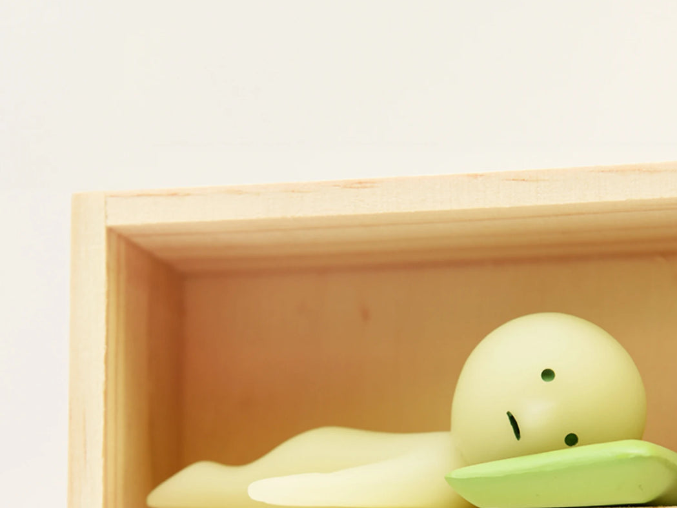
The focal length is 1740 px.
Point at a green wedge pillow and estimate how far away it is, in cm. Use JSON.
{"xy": [583, 478], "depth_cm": 21.4}
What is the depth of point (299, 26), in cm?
29.4
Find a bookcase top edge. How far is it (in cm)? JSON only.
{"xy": [455, 190], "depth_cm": 23.1}
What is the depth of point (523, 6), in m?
0.288
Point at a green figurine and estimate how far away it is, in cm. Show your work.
Location: (488, 453)
Opposite edges: (148, 503), (643, 412)
Size in the image = sqrt((643 - 148)^2 + (503 - 412)^2) = 503 px
Actual size: about 6.5 cm
Distance = focal length * actual size / size in the image = 1740 * 6.5 / 503 = 22.5 cm
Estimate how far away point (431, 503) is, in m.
0.229
